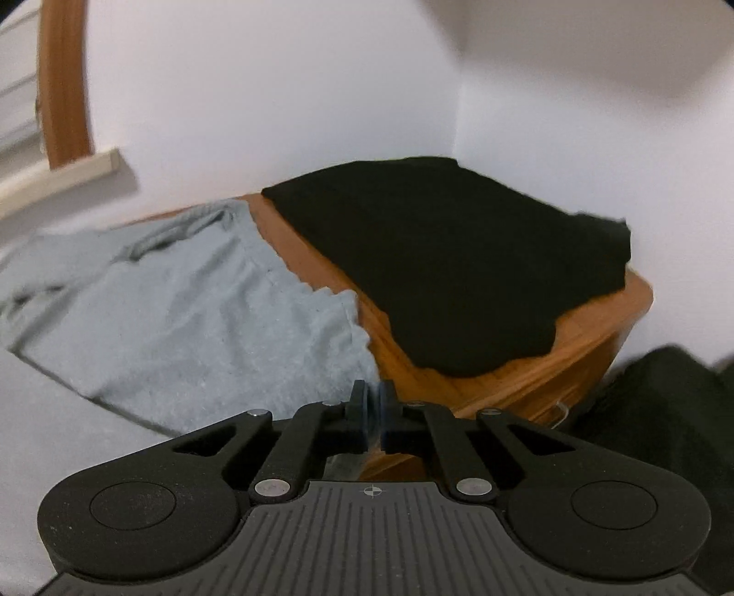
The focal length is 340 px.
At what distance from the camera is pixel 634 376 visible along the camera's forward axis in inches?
12.29

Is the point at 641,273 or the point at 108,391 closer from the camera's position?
the point at 108,391

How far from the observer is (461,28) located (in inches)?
16.74

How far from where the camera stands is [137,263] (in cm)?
27.4

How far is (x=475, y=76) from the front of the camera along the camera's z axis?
459 millimetres

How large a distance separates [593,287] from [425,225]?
0.596ft

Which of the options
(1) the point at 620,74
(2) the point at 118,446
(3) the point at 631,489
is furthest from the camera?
(1) the point at 620,74

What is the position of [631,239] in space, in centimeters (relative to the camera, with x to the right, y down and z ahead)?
(31.0, -8.8, 32.9)

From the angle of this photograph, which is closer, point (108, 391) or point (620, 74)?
point (108, 391)

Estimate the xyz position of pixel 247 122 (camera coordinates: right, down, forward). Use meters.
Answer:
(-0.179, -0.261, 0.401)

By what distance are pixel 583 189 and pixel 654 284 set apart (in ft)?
0.495

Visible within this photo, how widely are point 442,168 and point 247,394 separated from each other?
0.453m

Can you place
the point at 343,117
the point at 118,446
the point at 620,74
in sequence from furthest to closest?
the point at 343,117
the point at 620,74
the point at 118,446

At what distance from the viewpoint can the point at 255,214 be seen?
15.27 inches

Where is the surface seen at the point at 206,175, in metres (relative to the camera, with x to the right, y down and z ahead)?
(-0.234, -0.187, 0.408)

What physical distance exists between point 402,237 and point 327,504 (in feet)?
0.906

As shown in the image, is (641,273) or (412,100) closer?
(641,273)

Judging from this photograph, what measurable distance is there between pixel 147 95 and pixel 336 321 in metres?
0.389

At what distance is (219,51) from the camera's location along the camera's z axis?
12.52 inches

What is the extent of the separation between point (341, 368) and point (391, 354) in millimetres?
36

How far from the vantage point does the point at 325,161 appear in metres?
0.491

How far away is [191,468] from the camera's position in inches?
2.29

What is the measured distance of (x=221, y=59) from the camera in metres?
0.327
